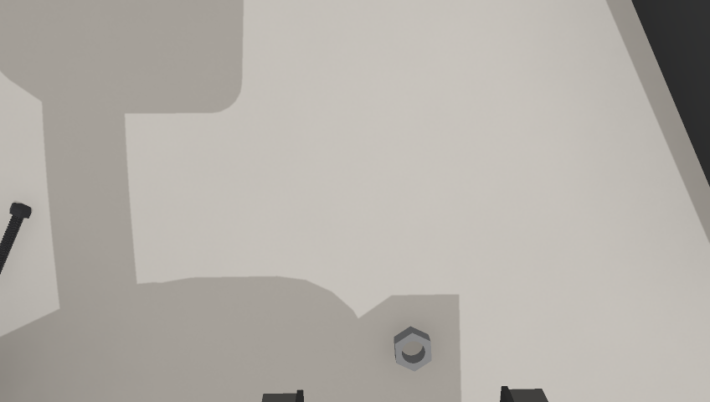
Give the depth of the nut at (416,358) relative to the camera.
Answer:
16.3 cm, roughly.
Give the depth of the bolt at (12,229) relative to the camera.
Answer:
15.5 cm, roughly.
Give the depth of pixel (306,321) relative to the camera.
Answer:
16.4 cm, roughly.
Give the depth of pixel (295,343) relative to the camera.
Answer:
16.5 cm, roughly.
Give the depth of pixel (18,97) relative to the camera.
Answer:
15.3 cm, roughly.
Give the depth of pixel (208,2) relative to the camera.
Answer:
15.0 cm, roughly.
